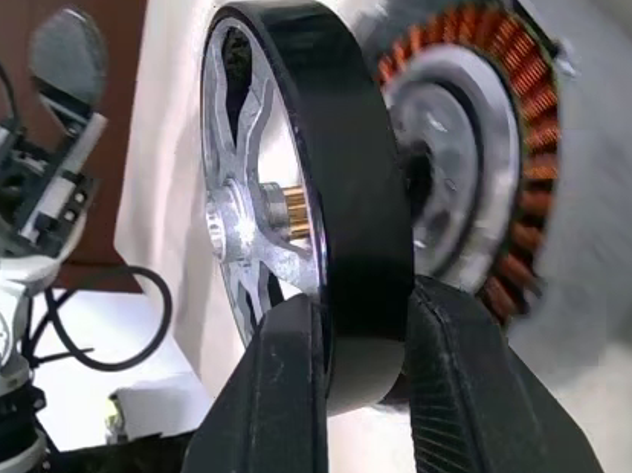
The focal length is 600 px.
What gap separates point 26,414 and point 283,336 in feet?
1.044

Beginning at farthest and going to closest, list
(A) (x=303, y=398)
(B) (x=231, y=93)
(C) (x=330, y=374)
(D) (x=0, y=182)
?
1. (D) (x=0, y=182)
2. (B) (x=231, y=93)
3. (C) (x=330, y=374)
4. (A) (x=303, y=398)

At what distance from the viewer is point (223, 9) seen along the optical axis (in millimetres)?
129

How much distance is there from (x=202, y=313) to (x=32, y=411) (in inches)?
4.63

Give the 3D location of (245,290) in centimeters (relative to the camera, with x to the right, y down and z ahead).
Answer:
(-1.8, 1.4, 15.6)

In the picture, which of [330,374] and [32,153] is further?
[32,153]

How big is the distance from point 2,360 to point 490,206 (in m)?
0.299

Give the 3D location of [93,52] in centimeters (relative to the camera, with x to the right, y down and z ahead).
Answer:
(-9.3, -7.7, 25.2)

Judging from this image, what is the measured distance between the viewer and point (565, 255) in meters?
0.100

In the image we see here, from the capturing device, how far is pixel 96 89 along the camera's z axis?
10.33 inches

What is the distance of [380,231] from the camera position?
0.300 ft

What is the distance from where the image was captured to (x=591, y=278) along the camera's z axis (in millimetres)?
104

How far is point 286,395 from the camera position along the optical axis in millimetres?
67

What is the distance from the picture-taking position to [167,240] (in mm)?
488

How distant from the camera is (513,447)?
6.2cm

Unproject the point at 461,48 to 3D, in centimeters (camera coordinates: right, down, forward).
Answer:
(2.9, -3.8, 12.2)

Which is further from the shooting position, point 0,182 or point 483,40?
point 0,182

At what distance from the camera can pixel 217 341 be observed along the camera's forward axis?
37.0cm

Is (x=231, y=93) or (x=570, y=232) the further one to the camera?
(x=231, y=93)

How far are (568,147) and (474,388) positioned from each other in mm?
49

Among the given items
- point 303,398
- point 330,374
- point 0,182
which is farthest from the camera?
point 0,182
